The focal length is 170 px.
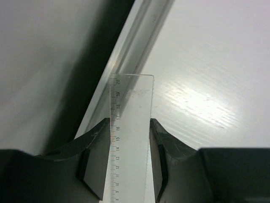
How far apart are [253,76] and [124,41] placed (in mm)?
169

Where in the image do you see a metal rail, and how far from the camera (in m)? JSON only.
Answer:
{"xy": [127, 55], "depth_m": 0.200}

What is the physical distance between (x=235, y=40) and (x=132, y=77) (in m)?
0.148

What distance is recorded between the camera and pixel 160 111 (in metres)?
0.206

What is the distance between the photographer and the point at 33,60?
18.9cm

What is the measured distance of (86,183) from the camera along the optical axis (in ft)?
0.248

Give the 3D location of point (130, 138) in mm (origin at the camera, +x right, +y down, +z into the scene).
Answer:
(-5, 30, 143)

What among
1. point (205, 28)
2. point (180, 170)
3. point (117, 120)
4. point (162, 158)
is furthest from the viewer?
point (205, 28)

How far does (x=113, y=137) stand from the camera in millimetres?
141

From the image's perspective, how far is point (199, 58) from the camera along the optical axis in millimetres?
197

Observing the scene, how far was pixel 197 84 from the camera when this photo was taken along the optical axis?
0.203 metres

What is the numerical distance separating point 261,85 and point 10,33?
0.308 meters

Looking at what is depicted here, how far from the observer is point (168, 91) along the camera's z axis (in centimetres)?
20.2

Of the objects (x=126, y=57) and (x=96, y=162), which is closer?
(x=96, y=162)

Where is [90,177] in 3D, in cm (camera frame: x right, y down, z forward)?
(-2.3, 3.7, 8.3)

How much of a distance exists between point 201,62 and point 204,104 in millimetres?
52

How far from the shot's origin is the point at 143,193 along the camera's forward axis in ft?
0.539

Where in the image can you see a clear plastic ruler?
(131,97)

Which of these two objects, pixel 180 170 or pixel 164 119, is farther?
pixel 164 119
